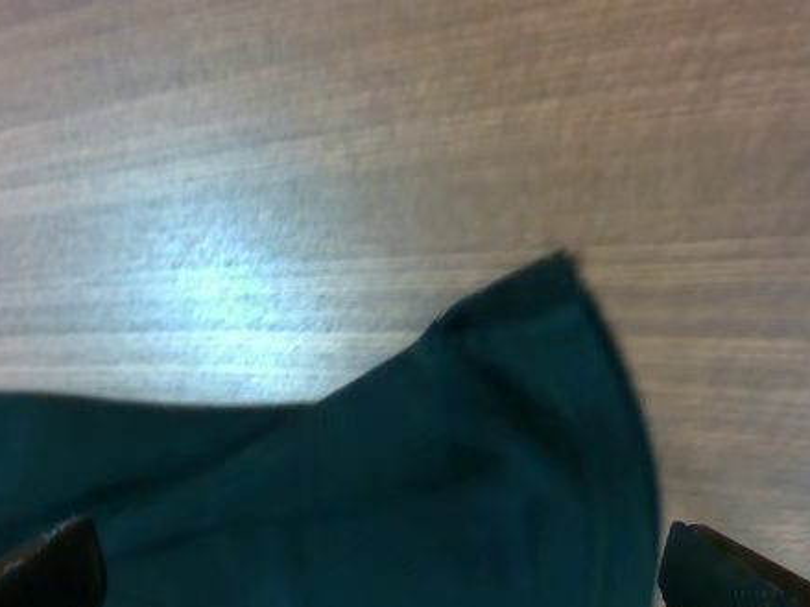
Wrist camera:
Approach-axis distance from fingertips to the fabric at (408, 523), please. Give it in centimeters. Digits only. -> 8.1
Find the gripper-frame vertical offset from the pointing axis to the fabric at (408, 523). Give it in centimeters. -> 6.8 down
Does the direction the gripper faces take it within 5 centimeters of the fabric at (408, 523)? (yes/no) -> no
